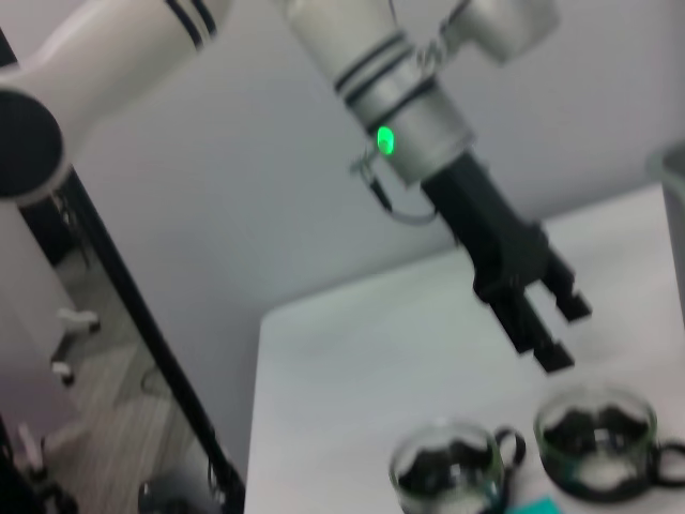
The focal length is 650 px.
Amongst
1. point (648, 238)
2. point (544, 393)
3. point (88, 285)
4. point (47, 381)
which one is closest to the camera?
point (544, 393)

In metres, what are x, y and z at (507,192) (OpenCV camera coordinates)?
(0.198, -0.085, 0.812)

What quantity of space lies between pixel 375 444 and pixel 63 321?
2.619 metres

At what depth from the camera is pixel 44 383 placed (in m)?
2.091

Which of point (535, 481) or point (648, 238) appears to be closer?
point (535, 481)

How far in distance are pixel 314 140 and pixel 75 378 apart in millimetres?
2056

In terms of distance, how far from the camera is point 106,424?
82.58 inches

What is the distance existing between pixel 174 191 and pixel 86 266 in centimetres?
312.3

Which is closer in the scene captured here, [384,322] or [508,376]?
[508,376]

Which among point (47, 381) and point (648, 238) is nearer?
point (648, 238)

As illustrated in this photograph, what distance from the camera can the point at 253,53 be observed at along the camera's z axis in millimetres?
712

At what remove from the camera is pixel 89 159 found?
0.742 meters

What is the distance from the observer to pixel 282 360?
69.6cm

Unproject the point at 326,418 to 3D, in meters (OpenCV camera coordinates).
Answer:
(-0.020, 0.142, 0.584)

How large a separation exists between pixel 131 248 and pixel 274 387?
0.901ft

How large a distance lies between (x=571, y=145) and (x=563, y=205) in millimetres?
77

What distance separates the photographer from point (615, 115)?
2.572 feet

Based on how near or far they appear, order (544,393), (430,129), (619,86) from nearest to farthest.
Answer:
1. (430,129)
2. (544,393)
3. (619,86)

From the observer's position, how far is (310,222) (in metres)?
0.799

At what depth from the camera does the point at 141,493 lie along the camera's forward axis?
1.557m

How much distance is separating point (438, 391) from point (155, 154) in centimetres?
42.1

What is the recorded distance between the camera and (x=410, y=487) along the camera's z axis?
17.51 inches

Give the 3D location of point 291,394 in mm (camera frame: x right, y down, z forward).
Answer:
(-56, 132, 635)
